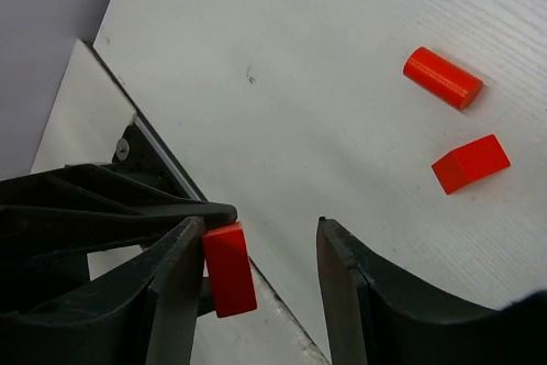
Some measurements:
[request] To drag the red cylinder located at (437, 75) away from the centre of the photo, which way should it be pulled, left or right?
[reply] right
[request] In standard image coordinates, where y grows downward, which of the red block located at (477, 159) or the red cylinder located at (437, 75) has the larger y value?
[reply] the red block
